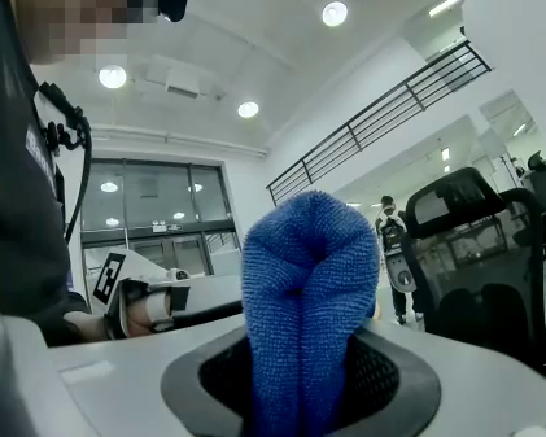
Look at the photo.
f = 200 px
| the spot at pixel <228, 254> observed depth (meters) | 5.1 |
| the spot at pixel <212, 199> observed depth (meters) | 5.4 |
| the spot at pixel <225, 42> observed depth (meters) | 3.5 |
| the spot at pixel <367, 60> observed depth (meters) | 3.5 |
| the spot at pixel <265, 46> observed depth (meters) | 3.7 |
